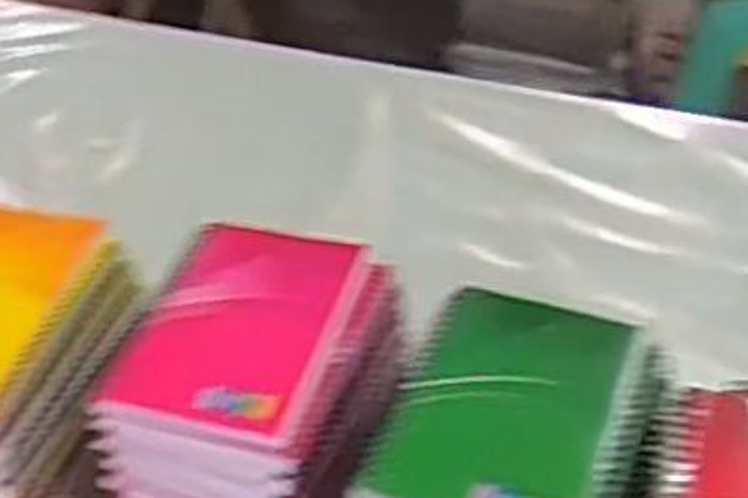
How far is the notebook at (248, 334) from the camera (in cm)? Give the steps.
Endpoints: (94, 403), (365, 248)
Real size ≈ 13.9 cm
Size in pixels = √((365 − 94)² + (403 − 248)²) = 312 px
Focal length ≈ 1100 px
Depth = focal length × real size / size in pixels = 1100 × 13.9 / 312 = 49.0 cm
